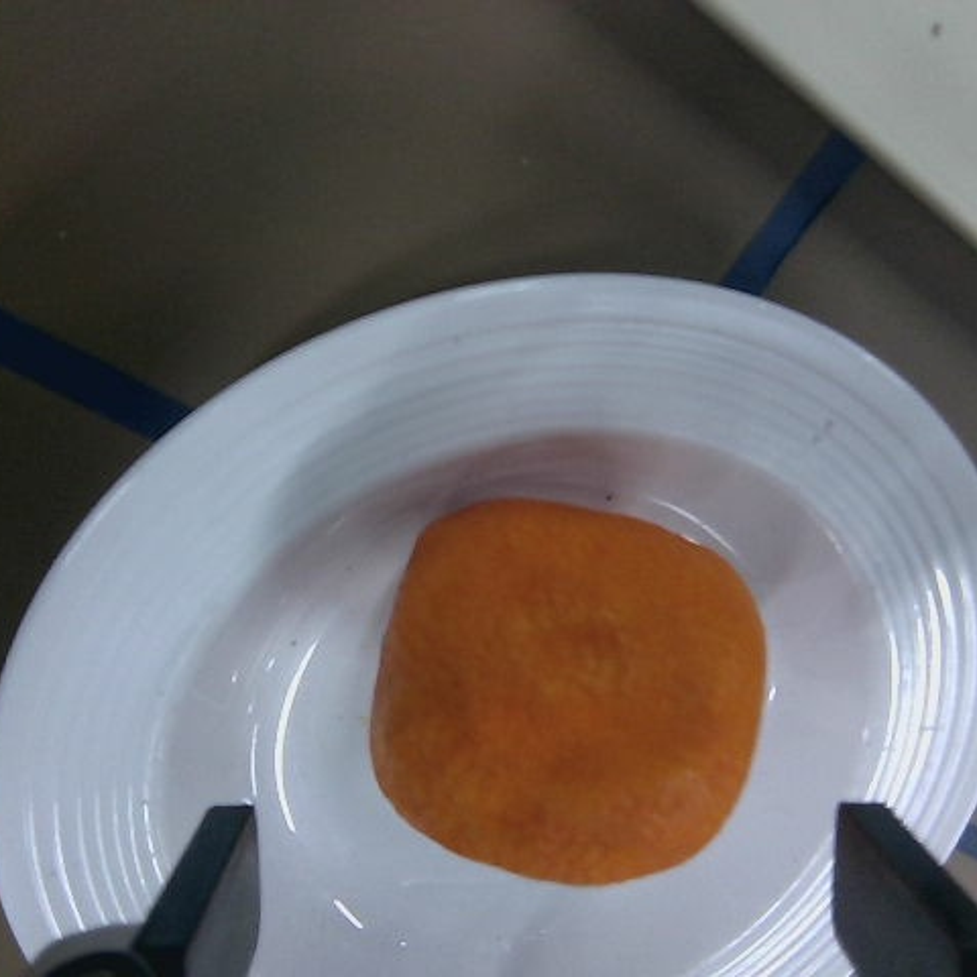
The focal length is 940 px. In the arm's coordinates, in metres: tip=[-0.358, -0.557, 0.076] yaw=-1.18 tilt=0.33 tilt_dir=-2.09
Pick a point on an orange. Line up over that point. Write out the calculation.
Orange: at (572, 672)
Spot straight below the gripper: (511, 769)
Error right in the image: about 0.014 m
Error up in the image: about 0.015 m
Image right, in the arm's axes = (cos(yaw), sin(yaw)) = (cos(-1.18), sin(-1.18)) = (0.381, -0.925)
Image up, in the arm's axes = (-sin(yaw), cos(yaw)) = (0.925, 0.381)
Move = error right * image right + error up * image up = 0.014 * (0.381, -0.925) + 0.015 * (0.925, 0.381) = (0.019, -0.007) m
New position = tip + move = (-0.358, -0.557) + (0.019, -0.007) = (-0.339, -0.564) m
Length of the move = sqrt(0.019^2 + (-0.007)^2) = 0.02025 m
Lined up before the move (within 0.02 m)? 0.02025 >= 0.02, so no
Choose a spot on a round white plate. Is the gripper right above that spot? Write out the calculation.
Round white plate: at (194, 662)
Spot straight below the gripper: (511, 769)
Error right in the image: about -0.058 m
Error up in the image: about 0.012 m
Image right, in the arm's axes = (cos(yaw), sin(yaw)) = (cos(-1.18), sin(-1.18)) = (0.381, -0.925)
Image up, in the arm's axes = (-sin(yaw), cos(yaw)) = (0.925, 0.381)
Move = error right * image right + error up * image up = -0.058 * (0.381, -0.925) + 0.012 * (0.925, 0.381) = (-0.011, 0.058) m
New position = tip + move = (-0.358, -0.557) + (-0.011, 0.058) = (-0.369, -0.499) m
Length of the move = sqrt((-0.011)^2 + 0.058^2) = 0.059 m
Lined up (within 0.02 m)? 0.059 >= 0.02, so no
